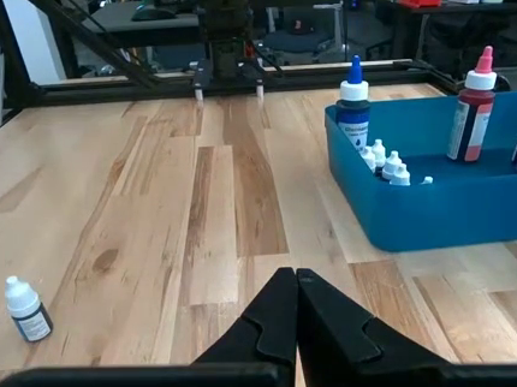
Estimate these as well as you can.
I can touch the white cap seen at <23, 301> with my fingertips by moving 16.0 centimetres to the left, 8.0 centimetres down and 11.4 centimetres forward.
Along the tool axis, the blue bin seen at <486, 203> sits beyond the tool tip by 18.4 centimetres.
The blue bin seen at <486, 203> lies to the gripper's right.
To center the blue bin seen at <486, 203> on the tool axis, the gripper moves 16.1 centimetres to the right and 3.8 centimetres down.
